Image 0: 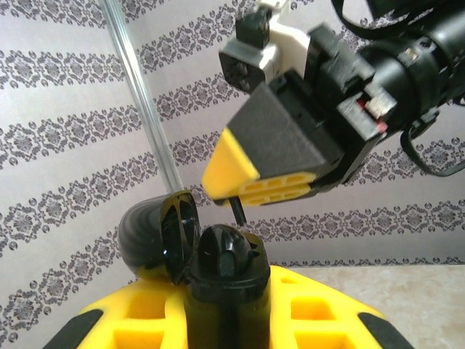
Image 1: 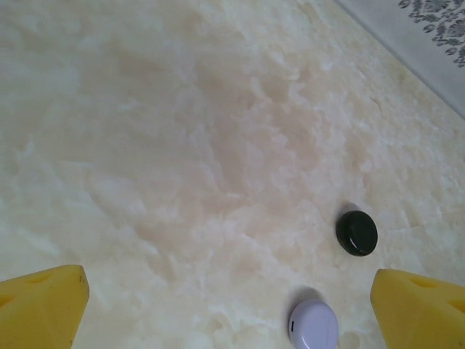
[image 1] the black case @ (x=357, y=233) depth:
298 millimeters.
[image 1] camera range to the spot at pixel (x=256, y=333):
243 millimeters.
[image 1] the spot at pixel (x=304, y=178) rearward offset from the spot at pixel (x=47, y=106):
100 millimeters.
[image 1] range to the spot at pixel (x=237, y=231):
257 millimeters.
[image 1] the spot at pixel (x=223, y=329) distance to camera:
231 millimeters.
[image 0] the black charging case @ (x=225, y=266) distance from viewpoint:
61 millimeters.
